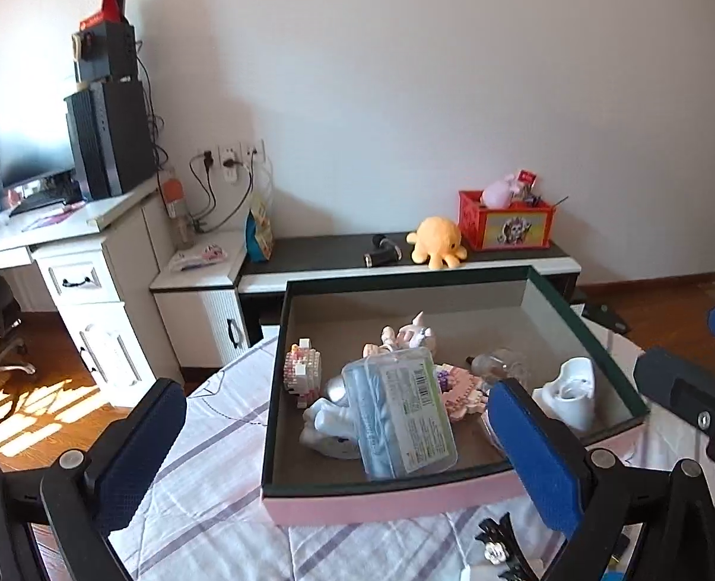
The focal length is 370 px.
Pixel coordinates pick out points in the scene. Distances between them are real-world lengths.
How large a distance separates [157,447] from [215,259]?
3.686ft

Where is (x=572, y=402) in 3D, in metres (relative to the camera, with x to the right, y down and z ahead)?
(0.156, 0.081, 0.222)

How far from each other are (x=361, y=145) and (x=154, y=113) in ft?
2.593

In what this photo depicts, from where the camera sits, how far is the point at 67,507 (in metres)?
0.044

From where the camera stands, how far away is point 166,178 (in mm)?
1139

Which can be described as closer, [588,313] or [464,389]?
[464,389]

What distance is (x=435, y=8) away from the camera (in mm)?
991

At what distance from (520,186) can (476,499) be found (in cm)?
132.4

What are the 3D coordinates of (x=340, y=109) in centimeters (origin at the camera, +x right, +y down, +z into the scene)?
(-5.1, -62.9, 116.4)

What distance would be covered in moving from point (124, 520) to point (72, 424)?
4.807ft

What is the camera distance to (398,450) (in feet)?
0.692

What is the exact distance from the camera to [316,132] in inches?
47.11

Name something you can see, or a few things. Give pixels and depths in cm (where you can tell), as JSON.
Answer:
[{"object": "pink-sided tray", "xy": [384, 505], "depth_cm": 19.6}, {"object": "white figurine", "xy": [324, 422], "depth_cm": 23.0}, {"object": "clear plastic case", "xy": [398, 412]}, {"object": "striped bed cover", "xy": [218, 507], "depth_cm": 21.3}]

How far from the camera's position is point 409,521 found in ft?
0.690

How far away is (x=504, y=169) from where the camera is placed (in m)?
1.313

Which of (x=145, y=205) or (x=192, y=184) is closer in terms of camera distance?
(x=145, y=205)

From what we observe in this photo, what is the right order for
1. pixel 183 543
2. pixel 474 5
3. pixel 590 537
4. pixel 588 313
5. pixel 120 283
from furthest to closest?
pixel 588 313, pixel 474 5, pixel 120 283, pixel 183 543, pixel 590 537

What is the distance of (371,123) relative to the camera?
119.8 cm
